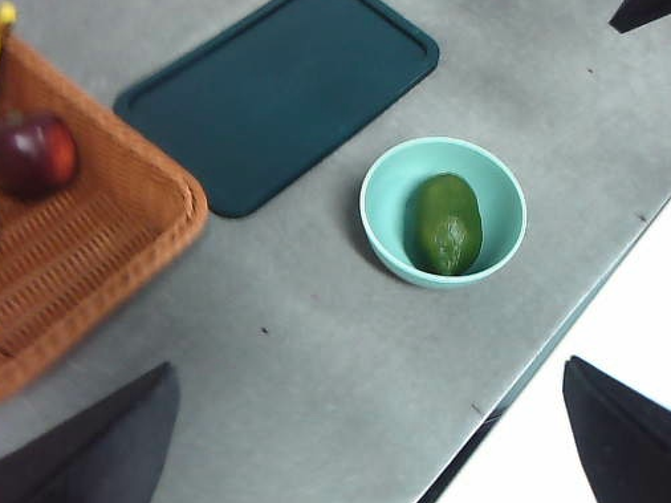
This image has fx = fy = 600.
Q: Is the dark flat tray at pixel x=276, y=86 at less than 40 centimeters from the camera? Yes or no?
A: No
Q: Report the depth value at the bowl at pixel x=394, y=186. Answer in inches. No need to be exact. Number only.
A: 18
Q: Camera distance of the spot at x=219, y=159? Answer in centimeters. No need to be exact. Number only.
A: 50
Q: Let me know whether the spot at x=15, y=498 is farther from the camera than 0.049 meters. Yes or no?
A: Yes
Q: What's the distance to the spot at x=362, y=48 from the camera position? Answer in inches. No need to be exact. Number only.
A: 22
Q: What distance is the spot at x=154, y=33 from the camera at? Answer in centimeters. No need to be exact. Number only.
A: 57
